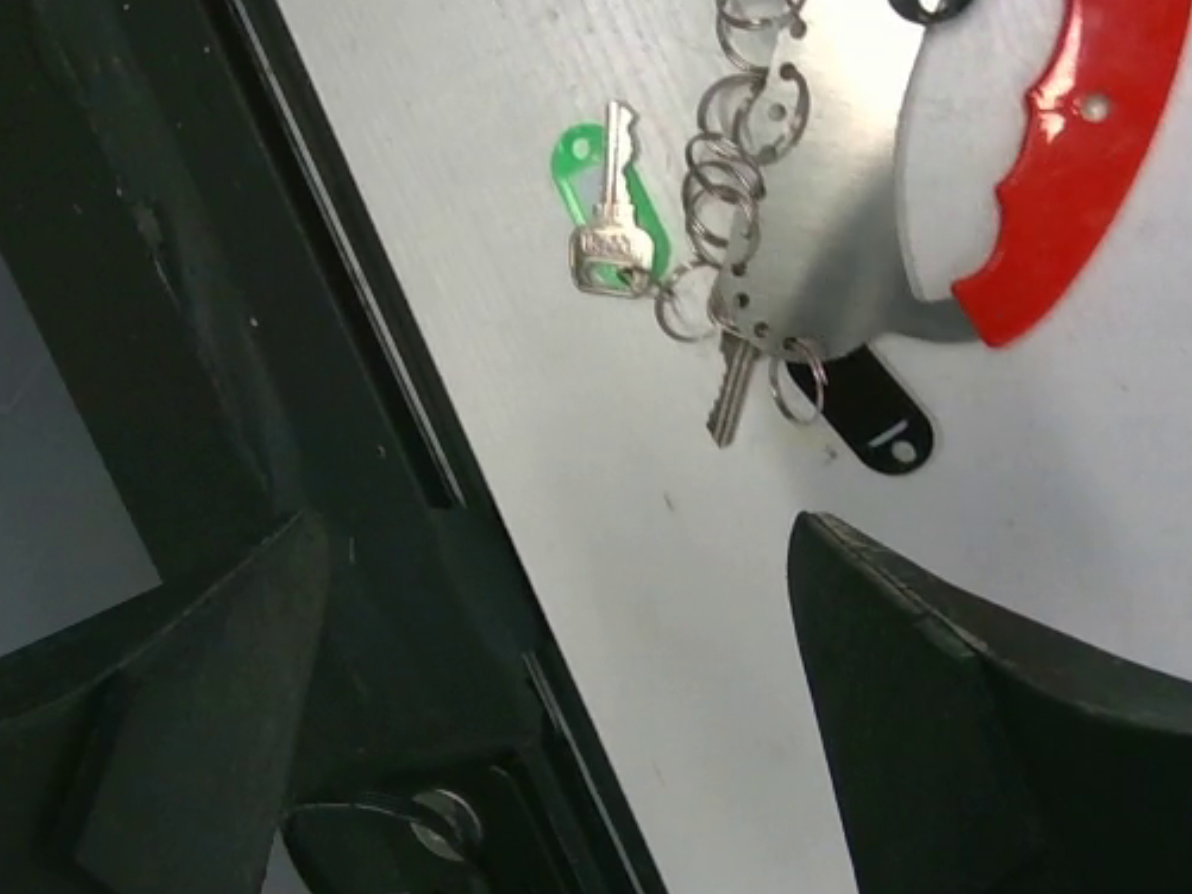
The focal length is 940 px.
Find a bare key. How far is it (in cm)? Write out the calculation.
Location: (738, 353)
Opposite edges: (724, 448), (742, 340)
Size in the image = √((742 − 724)² + (448 − 340)²) = 109 px
Real size ≈ 3.2 cm
Distance = focal length × real size ÷ size in the image = 940 × 3.2 ÷ 109 = 27.6 cm
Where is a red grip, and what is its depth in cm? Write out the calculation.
Location: (1098, 98)
Opposite edges: (1043, 78), (1160, 116)
Size in the image = √((1160 − 1043)² + (116 − 78)²) = 123 px
Real size ≈ 2.6 cm
Distance = focal length × real size ÷ size in the image = 940 × 2.6 ÷ 123 = 19.9 cm
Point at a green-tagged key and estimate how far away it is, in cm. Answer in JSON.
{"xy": [581, 146], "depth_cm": 26.3}
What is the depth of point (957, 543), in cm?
25.3
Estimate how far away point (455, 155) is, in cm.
27.8
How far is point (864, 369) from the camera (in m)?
0.248
